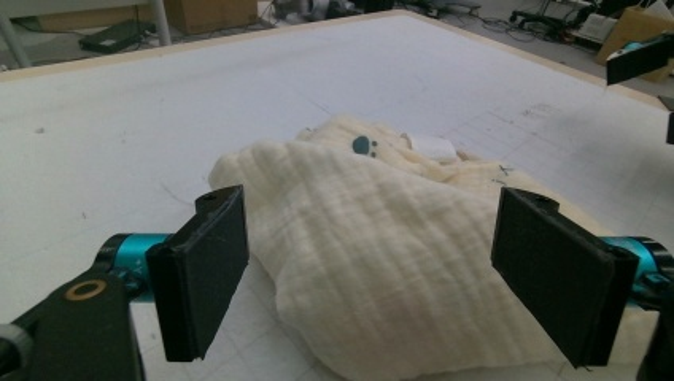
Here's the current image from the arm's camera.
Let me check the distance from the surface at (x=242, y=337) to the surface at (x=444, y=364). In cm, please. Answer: 8.3 cm
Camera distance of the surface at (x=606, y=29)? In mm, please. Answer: 2631 mm
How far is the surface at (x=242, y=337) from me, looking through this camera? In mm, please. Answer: 147 mm
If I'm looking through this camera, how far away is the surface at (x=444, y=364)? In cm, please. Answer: 13.1 cm
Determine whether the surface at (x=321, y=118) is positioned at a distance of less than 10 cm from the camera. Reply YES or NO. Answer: NO
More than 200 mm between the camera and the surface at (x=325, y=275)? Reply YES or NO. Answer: NO
